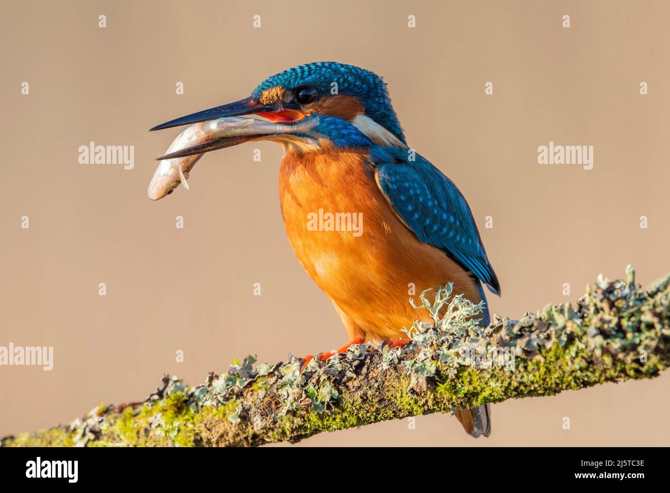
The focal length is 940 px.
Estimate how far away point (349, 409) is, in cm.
22.6
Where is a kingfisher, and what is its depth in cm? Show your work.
Location: (369, 190)
Endpoints: (270, 78), (489, 431)
Size in the image = sqrt((489 - 270)^2 + (431 - 78)^2) = 415 px
True size: about 12.4 cm
Distance = focal length * true size / size in the image = 940 * 12.4 / 415 = 28.1 cm
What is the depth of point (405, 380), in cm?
22.0
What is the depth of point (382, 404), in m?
0.22
